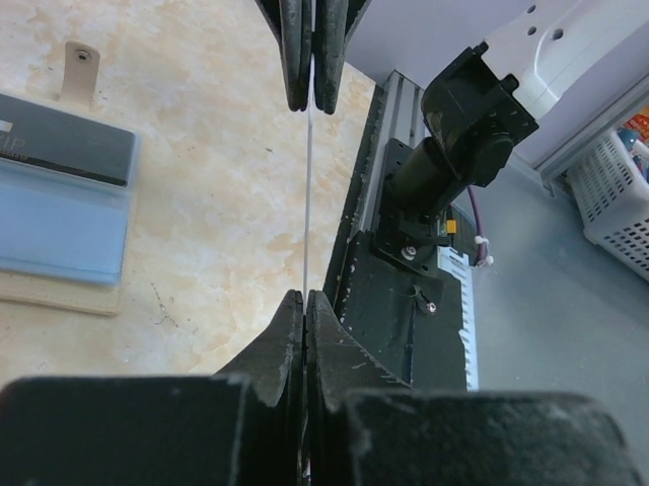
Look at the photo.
* **the dark card forward offset from the jaw tips along the approach axis (mm):** 144
* **lateral move to align with the dark card (mm; positive means right):** -173
